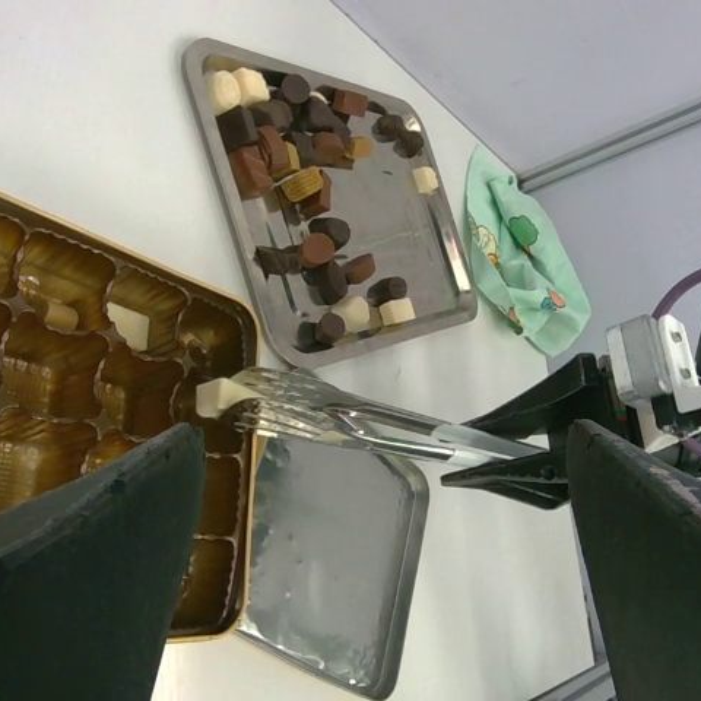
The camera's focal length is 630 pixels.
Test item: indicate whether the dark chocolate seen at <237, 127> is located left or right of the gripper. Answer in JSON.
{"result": "left"}
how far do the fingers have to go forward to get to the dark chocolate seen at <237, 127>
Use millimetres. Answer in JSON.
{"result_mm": 336}
